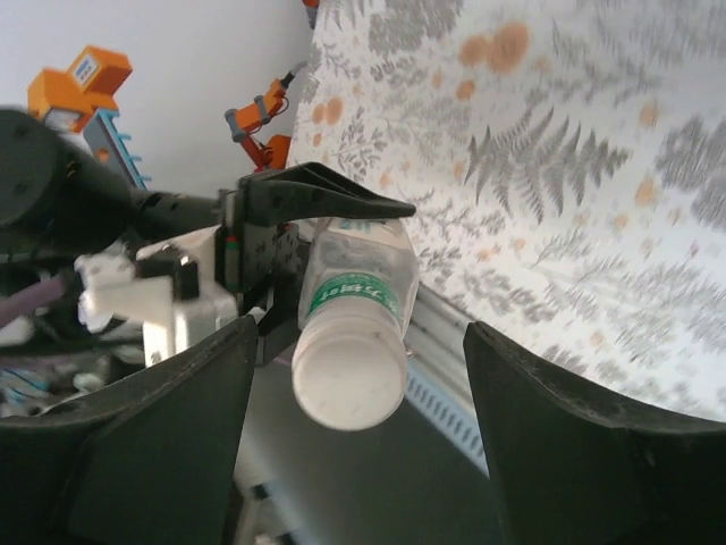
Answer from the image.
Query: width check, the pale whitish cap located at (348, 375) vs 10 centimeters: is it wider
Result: no
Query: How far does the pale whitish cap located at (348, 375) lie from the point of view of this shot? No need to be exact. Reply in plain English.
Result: Somewhere near 15 centimeters.
